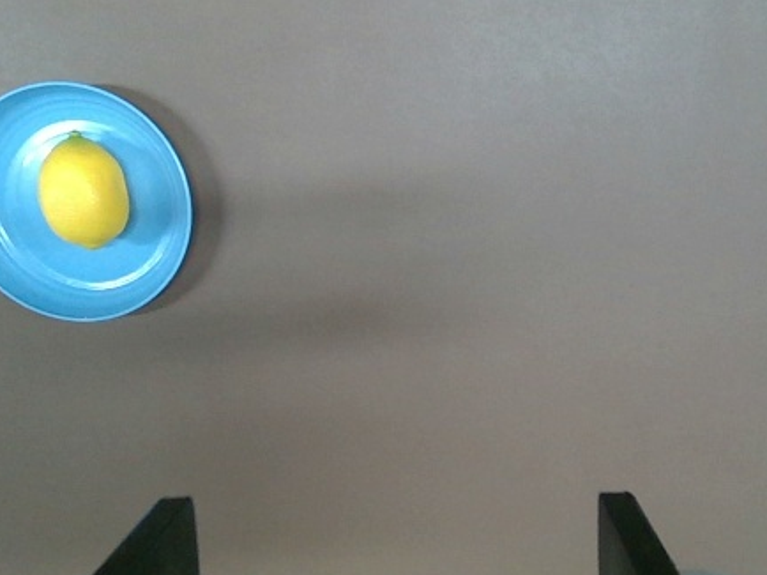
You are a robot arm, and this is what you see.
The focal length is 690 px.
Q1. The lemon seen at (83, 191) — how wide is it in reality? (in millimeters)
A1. 77 millimeters.

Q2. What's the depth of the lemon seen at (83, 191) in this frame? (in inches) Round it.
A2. 20 inches.

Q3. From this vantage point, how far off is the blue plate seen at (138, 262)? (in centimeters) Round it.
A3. 58 centimeters.

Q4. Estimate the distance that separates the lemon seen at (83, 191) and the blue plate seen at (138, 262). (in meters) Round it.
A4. 0.08 meters.

